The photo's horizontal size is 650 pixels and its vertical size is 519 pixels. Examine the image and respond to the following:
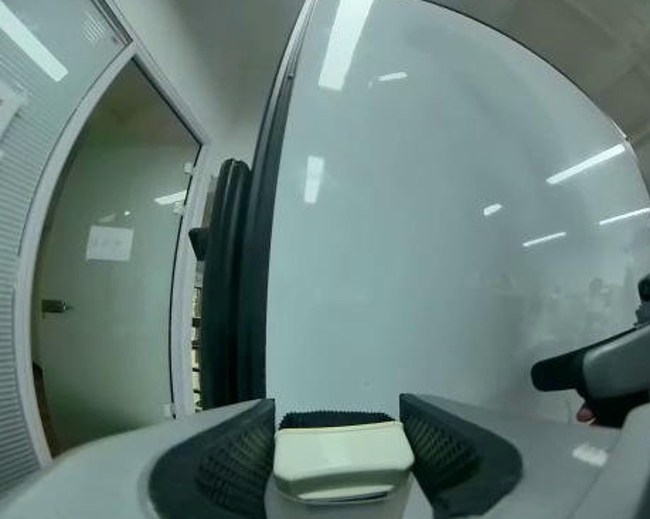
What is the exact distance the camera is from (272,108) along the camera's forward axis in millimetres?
168

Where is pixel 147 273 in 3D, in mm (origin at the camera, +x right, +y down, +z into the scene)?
(-1081, 47, 1105)

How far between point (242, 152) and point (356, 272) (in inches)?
75.28

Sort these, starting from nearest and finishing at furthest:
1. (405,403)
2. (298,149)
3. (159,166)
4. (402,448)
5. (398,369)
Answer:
(402,448), (405,403), (398,369), (298,149), (159,166)

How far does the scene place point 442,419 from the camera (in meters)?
0.053

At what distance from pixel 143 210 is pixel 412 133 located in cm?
146.5

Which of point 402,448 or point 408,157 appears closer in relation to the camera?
point 402,448

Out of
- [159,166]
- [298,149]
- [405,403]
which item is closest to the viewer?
[405,403]

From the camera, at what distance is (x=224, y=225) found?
0.131 m

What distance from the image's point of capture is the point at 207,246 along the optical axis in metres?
0.128

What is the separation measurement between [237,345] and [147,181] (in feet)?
4.902

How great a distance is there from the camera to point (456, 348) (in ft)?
0.431

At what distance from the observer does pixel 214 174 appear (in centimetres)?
163.2

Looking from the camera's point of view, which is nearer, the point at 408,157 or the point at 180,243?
the point at 408,157

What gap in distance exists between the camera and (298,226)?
14.5cm

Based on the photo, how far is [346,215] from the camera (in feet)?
0.490

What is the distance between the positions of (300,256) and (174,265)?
1548 mm

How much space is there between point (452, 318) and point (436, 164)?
0.127 m

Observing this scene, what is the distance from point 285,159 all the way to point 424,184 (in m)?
0.108

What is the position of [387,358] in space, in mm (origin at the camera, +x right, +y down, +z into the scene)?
(41, 65, 127)

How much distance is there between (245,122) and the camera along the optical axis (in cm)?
173.4

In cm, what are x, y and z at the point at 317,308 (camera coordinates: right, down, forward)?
(-0.5, 3.1, 13.3)

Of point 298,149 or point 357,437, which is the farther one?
point 298,149
